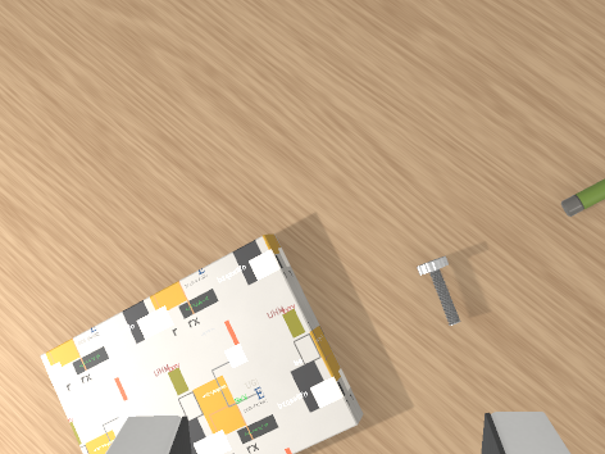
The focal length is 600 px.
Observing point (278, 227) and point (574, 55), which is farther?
point (278, 227)

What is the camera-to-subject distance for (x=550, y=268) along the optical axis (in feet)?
1.18

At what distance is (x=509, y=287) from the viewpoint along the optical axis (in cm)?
36.5

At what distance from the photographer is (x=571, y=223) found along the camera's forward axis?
35.5cm

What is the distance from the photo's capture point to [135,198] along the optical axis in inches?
17.04

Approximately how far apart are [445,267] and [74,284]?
26.6cm

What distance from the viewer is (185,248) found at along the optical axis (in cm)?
42.3

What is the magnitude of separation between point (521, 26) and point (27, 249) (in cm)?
37.9

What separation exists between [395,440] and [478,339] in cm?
8.5

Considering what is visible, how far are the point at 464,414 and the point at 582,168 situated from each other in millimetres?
169

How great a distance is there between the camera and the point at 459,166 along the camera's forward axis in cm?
37.2

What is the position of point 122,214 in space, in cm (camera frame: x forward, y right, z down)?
(43.6, -12.8, -0.9)

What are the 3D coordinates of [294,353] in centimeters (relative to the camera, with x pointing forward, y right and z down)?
(37.9, -0.5, 7.9)

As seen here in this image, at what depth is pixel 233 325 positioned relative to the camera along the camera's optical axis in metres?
0.39

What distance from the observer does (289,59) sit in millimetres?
402
